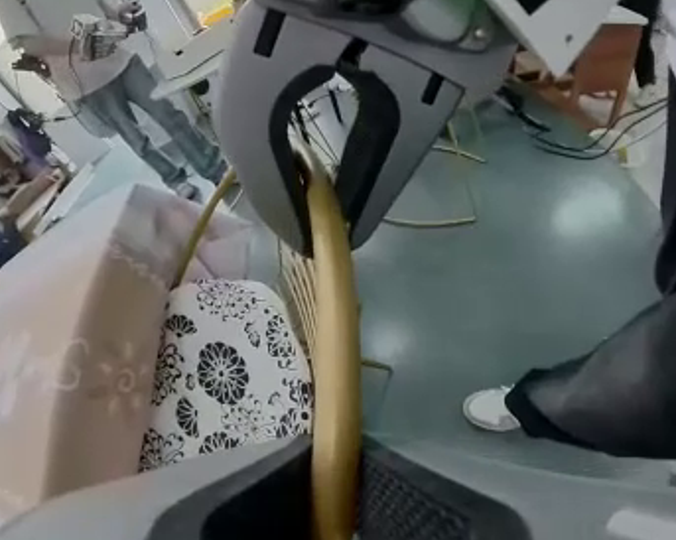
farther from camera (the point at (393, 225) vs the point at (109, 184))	The point at (109, 184)
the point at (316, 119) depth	1.66 meters
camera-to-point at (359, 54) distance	0.10 meters
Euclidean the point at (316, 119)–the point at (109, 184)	2.07 meters
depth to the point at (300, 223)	0.14 meters
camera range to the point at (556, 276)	0.81 meters
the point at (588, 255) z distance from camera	0.81 meters
